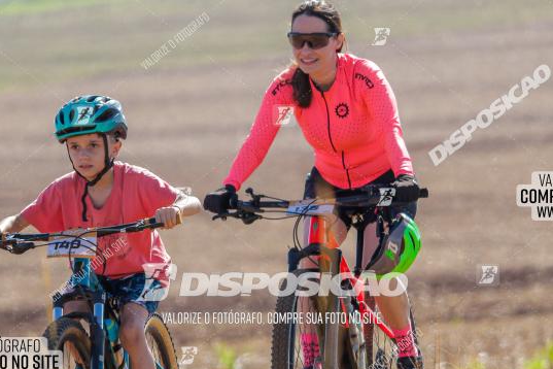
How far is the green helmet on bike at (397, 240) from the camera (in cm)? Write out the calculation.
Edge pixels: (409, 216), (378, 275)
Physical size ≈ 32.8 cm
Apparent size = √((409 - 378)² + (275 - 216)²) = 67 px
Focal length ≈ 2480 px
Distance from the camera = focal length × physical size / apparent size = 2480 × 32.8 / 67 = 1214.1 cm
